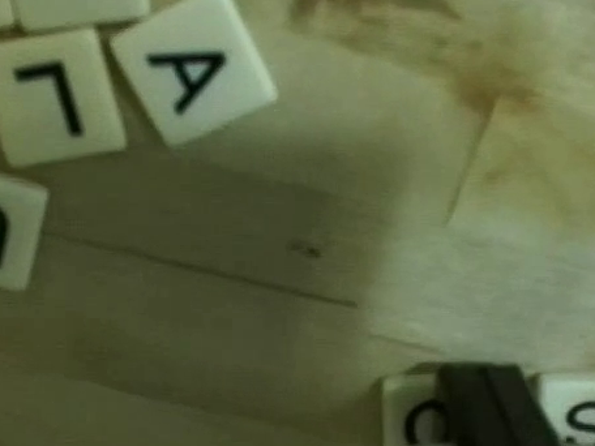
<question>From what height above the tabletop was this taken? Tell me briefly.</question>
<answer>The lens's height over the tabletop is 0.145 m.</answer>
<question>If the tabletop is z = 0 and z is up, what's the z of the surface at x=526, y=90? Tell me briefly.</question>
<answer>Relative to the tabletop, the height of the surface at x=526, y=90 is 0.000 m.</answer>
